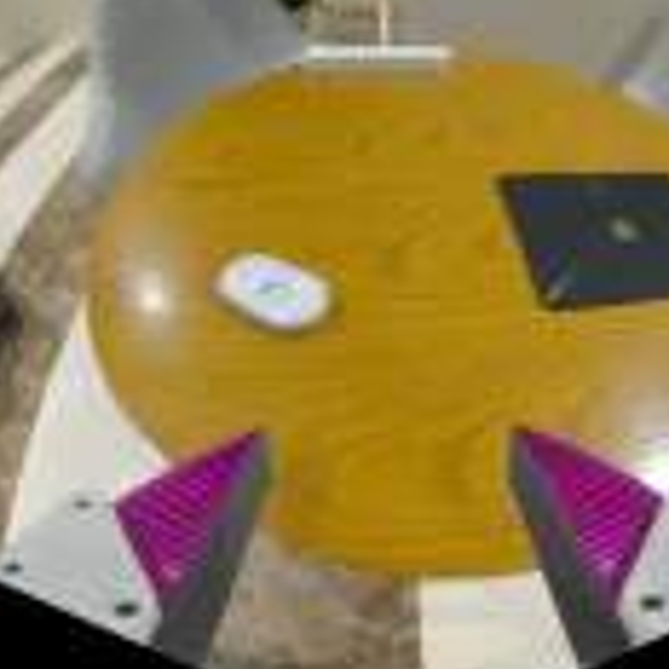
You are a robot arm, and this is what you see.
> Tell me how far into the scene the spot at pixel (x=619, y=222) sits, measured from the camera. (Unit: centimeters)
47.0 cm, roughly.
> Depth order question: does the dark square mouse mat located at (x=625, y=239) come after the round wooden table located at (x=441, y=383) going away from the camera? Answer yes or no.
Yes
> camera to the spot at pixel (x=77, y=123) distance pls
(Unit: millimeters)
It's roughly 2282 mm from the lens.
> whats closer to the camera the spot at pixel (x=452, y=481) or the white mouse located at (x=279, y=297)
The spot at pixel (x=452, y=481) sits closer.
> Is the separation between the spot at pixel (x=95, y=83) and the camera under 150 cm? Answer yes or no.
Yes
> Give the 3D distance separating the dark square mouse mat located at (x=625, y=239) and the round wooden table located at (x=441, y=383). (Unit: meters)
They're about 0.263 m apart.
